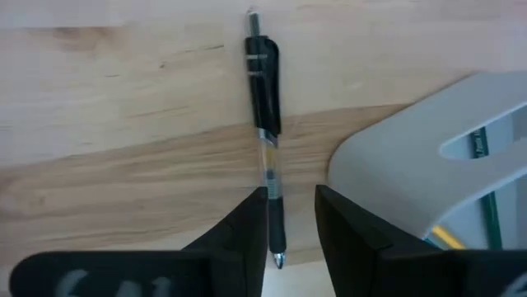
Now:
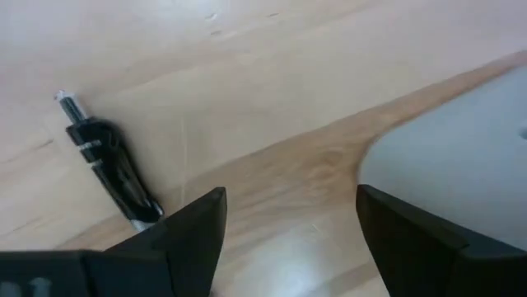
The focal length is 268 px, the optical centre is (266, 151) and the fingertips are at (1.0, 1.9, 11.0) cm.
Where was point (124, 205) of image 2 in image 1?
[258, 116]
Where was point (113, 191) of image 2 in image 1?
[257, 102]
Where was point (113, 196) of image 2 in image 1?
[254, 106]
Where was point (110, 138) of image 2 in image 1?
[274, 56]
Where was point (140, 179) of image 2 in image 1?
[276, 98]
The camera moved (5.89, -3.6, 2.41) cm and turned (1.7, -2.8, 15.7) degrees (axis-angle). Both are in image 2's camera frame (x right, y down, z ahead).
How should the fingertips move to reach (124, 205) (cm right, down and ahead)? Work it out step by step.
In image 1: (258, 116)
Lens distortion: small
Corrected for the turn = (258, 116) rotated by (-1.7, 2.8, -15.7) degrees = (263, 126)
Parallax in x = 263 − 124 = 139 px
Pixels from centre = 263 − 266 = -3 px
Depth = (focal length × move right − pixels from centre × move ahead) / parallax = (268 × 5.89 − (-3) × 2.41) / 139 = (1578.52 − (-7.23)) / 139 = 1585.75 / 139 = 11.4 cm
Right of the camera = (x − centre x) × depth / focal length = (124 − 266) × 11.4 / 268 = -6.0 cm
Down from the camera = (y − centre y) × depth / focal length = (205 − 151) × 11.4 / 268 = 2.3 cm
Offset = (right, down, depth) − fingertips = (-6.0, 2.3, 11.4) − (1.0, 1.9, 11.0) = (-7.0, 0.4, 0.4) cm
If I closed now, would that point be between the fingertips? no
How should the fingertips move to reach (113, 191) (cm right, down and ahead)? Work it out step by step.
In image 1: (257, 102)
Lens distortion: small
Corrected for the turn = (257, 102) rotated by (-1.7, 2.8, -15.7) degrees = (258, 113)
Parallax in x = 258 − 113 = 145 px
Pixels from centre = 258 − 266 = -8 px
Depth = (focal length × move right − pixels from centre × move ahead) / parallax = (268 × 5.89 − (-8) × 2.41) / 145 = (1578.52 − (-19.28)) / 145 = 1597.8 / 145 = 11.0 cm
Right of the camera = (x − centre x) × depth / focal length = (113 − 266) × 11.0 / 268 = -6.3 cm
Down from the camera = (y − centre y) × depth / focal length = (191 − 151) × 11.0 / 268 = 1.6 cm
Offset = (right, down, depth) − fingertips = (-6.3, 1.6, 11.0) − (1.0, 1.9, 11.0) = (-7.3, -0.3, 0.0) cm
If I closed now, would that point be between the fingertips? no
